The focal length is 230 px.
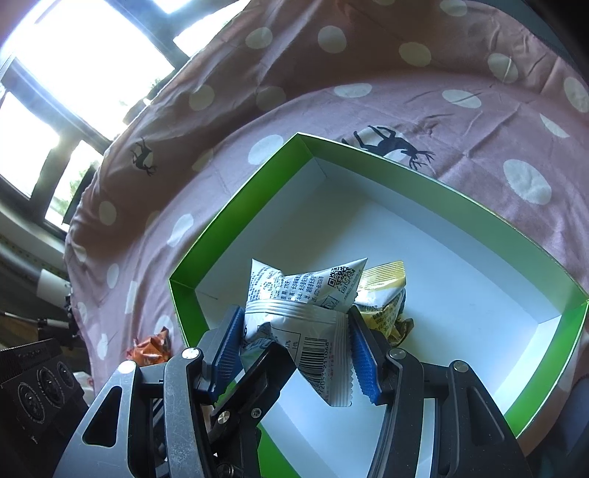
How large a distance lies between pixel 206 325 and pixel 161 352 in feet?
0.39

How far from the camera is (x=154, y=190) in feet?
1.55

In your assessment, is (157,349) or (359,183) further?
(157,349)

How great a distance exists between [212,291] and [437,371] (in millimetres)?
233

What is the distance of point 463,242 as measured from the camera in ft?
0.42

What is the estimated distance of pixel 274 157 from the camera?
20.2cm

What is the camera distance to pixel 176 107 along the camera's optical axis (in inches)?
15.91

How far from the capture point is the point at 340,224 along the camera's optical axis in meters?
0.22

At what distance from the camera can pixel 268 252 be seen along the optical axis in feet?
0.80

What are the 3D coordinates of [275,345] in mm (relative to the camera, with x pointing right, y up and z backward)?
(-8, -44, -100)

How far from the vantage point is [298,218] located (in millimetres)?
244

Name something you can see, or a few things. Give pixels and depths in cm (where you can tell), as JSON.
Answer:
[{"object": "yellow packet", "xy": [386, 305], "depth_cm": 11.7}, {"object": "box", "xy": [423, 172]}, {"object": "white printed snack packet", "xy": [305, 290], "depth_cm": 9.6}]

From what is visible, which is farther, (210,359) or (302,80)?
(302,80)

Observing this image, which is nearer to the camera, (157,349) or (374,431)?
(374,431)

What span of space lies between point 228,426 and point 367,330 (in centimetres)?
7.0

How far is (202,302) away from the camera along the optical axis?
0.23 m

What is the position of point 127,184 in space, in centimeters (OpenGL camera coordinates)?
(-41.9, 17.2, -44.9)

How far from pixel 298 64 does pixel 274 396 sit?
51.9 centimetres
